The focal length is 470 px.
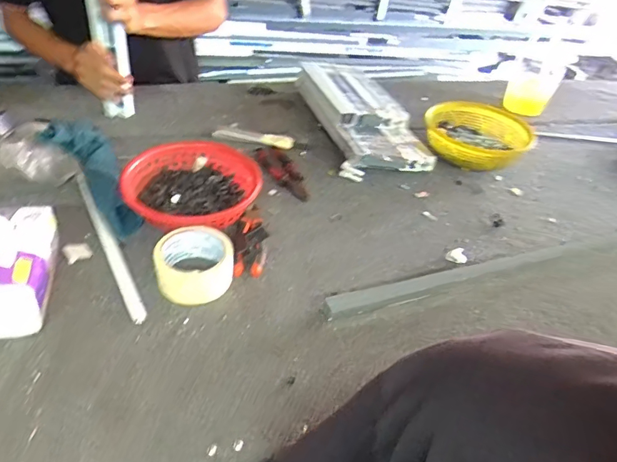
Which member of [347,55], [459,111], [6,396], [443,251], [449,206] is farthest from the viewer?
[347,55]

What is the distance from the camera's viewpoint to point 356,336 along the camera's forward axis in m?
0.58

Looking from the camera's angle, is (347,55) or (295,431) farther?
(347,55)

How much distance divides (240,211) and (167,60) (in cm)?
59.9

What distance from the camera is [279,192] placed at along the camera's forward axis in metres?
0.79

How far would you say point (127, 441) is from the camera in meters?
0.45

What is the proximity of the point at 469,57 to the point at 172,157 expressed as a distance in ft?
6.31

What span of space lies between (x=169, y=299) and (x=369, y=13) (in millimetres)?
2202

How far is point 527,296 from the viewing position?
66.6cm

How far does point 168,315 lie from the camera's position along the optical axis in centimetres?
57.2

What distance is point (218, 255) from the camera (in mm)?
638

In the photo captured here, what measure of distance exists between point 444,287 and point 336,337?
0.17 metres

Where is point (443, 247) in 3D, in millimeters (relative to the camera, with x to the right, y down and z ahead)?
(205, 25, 735)

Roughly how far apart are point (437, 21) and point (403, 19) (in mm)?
233

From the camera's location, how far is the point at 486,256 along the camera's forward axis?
0.73 m

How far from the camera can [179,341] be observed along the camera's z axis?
21.43 inches

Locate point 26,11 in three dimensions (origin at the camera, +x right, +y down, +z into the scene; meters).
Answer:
(-0.660, -0.515, 1.058)

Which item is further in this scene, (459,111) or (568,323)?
(459,111)

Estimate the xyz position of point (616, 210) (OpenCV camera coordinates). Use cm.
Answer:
(53.7, -3.7, 86.2)

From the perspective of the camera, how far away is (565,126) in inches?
45.36

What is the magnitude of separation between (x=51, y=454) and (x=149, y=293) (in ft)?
0.70

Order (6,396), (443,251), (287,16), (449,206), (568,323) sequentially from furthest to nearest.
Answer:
1. (287,16)
2. (449,206)
3. (443,251)
4. (568,323)
5. (6,396)

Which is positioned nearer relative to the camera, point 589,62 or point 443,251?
point 443,251
